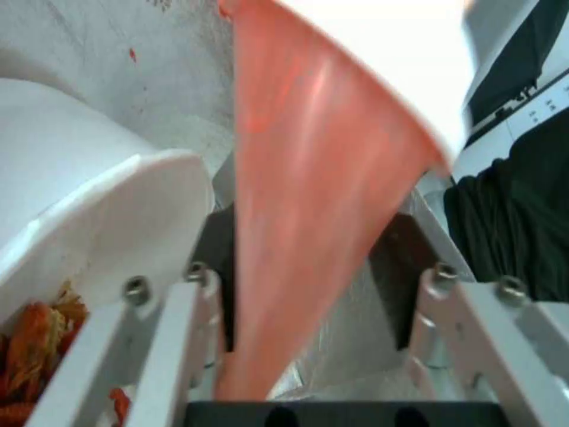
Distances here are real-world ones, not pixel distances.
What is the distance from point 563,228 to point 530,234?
2.21 inches

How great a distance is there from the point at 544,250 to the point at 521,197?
0.104 metres

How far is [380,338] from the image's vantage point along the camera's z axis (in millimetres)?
246

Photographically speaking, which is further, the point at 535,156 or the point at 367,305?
the point at 535,156

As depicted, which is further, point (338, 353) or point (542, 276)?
point (542, 276)

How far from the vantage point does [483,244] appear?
2.343 ft

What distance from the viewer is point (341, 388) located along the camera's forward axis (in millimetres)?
280

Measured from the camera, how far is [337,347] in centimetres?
27.8

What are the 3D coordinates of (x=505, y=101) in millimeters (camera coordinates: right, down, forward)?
(1040, -395, 1316)

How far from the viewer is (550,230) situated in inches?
24.15

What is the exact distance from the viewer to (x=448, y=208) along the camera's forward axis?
817 mm

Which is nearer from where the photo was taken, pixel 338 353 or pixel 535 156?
pixel 338 353

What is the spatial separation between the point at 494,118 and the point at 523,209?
91.7 centimetres

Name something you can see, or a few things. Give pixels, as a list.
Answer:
- white bowl (88,196)

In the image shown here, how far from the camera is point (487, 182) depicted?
76.2 cm

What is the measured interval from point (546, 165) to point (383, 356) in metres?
0.669

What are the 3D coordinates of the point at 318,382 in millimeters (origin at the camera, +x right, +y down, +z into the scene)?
(35, 131, 294)

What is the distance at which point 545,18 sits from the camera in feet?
3.478
